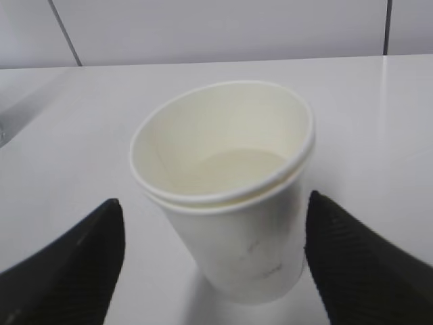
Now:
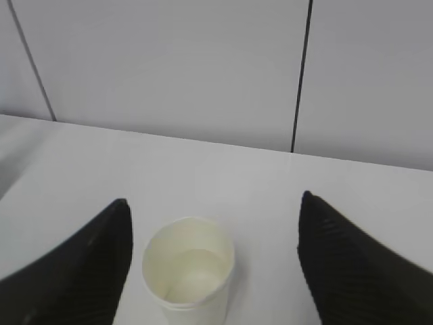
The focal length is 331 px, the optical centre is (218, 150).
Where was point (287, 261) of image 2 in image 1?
[402, 182]
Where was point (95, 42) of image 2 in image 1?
out of view
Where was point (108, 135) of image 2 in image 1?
[136, 70]
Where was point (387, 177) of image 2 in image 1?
out of view
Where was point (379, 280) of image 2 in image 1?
on the gripper
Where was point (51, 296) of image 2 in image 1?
on the gripper
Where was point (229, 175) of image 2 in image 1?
[291, 89]
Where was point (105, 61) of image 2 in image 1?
out of view
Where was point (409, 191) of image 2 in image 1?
out of view
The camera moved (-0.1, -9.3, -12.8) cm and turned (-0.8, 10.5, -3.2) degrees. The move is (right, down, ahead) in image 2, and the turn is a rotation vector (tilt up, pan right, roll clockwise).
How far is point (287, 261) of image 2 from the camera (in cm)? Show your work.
Same point in image 1: (402, 182)
Lens distortion: small
With the camera's turn undone = (402, 182) rotated by (0.8, -10.5, 3.2) degrees = (327, 183)
Disparity in y = 183 - 261 = -78 px
Pixels from centre = 183 - 150 = 33 px
Depth = (focal length * move down - pixels from centre * move ahead) / disparity = (331 * (-9.3) - 33 * (-12.8)) / (-78) = (-3078.3 - (-422.4)) / (-78) = -2655.9 / (-78) = 34.1 cm
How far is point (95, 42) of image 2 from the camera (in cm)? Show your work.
Same point in image 1: out of view, so can't triangulate
Depth: about 46.4 cm
